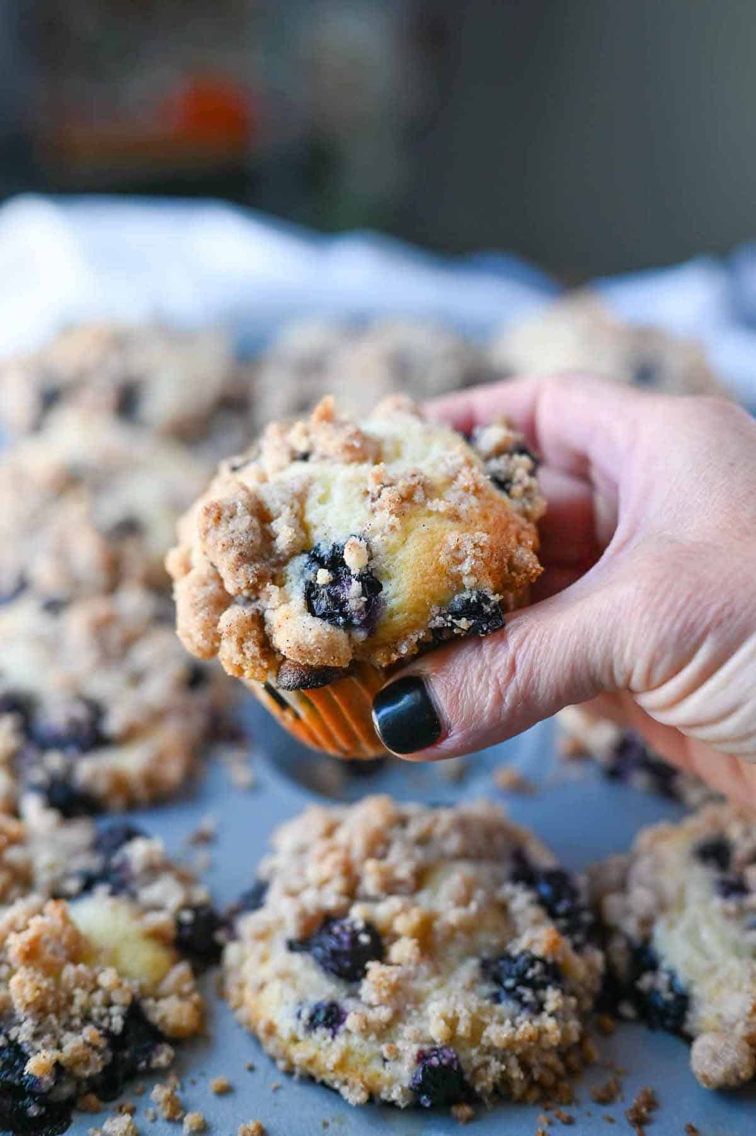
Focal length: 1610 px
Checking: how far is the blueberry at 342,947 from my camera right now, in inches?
Around 13.6 inches
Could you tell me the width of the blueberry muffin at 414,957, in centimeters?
Around 8.0 centimeters
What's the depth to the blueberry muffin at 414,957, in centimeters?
Around 34.3 centimeters
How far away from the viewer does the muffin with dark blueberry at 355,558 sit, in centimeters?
Around 31.7 centimeters
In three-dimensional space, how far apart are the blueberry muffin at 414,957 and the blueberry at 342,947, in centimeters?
Around 1.6 centimeters
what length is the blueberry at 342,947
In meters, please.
Around 0.021 meters
